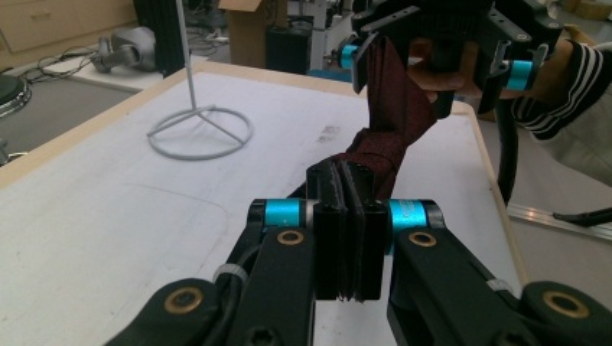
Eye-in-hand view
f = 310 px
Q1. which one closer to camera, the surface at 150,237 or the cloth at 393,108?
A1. The cloth at 393,108

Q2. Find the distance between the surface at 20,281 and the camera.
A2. 243 mm

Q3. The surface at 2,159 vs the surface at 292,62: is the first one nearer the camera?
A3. Yes

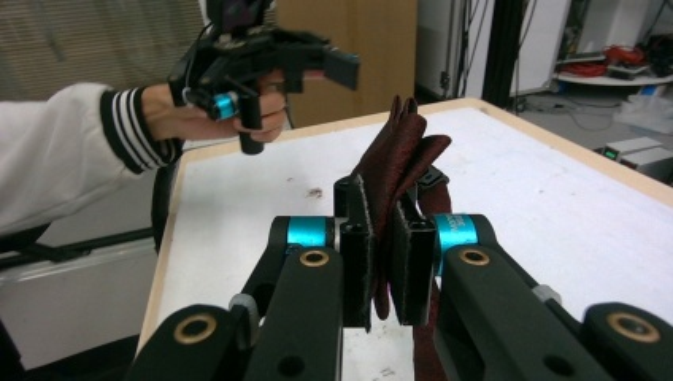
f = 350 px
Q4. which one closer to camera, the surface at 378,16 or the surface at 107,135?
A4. The surface at 107,135

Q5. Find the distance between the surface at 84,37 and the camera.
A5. 1989 mm

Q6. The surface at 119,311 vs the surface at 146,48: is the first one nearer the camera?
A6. Yes

